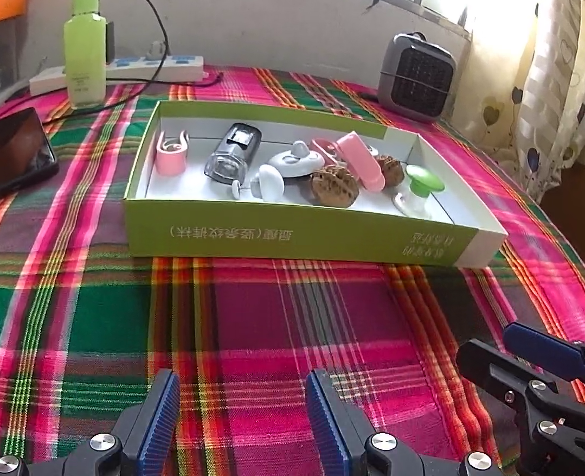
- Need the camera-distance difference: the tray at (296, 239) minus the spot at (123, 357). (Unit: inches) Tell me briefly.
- 2.0 in.
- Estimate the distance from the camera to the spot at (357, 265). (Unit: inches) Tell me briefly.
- About 7.5 in.
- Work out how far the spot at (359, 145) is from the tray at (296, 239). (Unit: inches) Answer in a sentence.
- The distance is about 4.6 in.
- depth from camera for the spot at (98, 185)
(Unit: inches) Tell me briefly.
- Close to 7.8 in.
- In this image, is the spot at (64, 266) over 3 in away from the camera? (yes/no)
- Yes.
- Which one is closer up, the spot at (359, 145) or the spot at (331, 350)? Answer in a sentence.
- The spot at (331, 350) is nearer the lens.
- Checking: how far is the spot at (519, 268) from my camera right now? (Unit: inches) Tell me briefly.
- Looks like 9.6 in.
